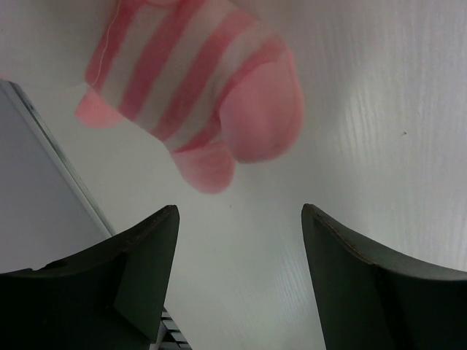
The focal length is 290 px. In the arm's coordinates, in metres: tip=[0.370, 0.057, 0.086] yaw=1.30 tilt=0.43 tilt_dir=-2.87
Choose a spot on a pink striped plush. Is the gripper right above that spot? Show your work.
Pink striped plush: pixel (212, 79)
Going straight down, the gripper lands at: (262, 157)
Error right in the image ≈ -0.009 m
Error up in the image ≈ 0.067 m
Image right, in the arm's axes = (cos(yaw), sin(yaw)) = (cos(1.30), sin(1.30)) = (0.267, 0.964)
Image up, in the arm's axes = (-sin(yaw), cos(yaw)) = (-0.964, 0.267)
Move = error right × image right + error up × image up = -0.009 × (0.267, 0.964) + 0.067 × (-0.964, 0.267) = (-0.067, 0.009) m
Goal = tip + move = (0.370, 0.057) + (-0.067, 0.009) = (0.303, 0.066) m
Length of the move = √((-0.067)² + 0.009²) = 0.068 m
Lined up (within 0.02 m)? 0.068 ≥ 0.02, so no
